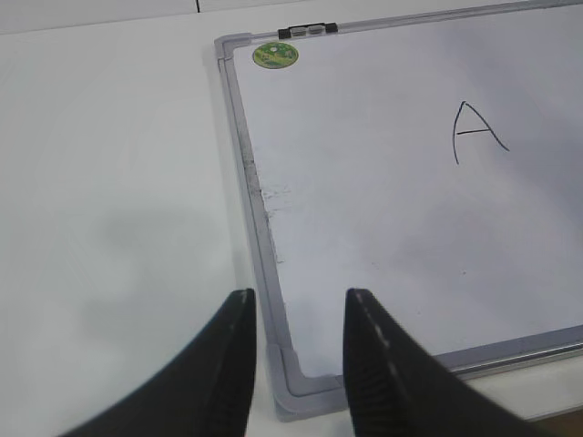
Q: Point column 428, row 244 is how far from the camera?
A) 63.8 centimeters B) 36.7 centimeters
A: B
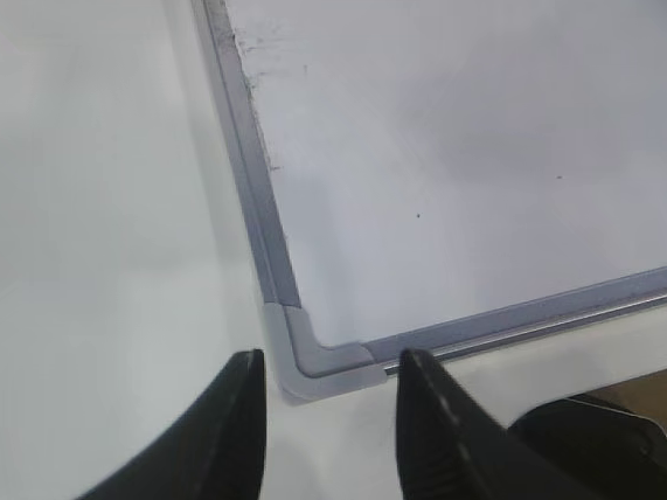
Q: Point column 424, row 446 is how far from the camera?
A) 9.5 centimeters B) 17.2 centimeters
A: A
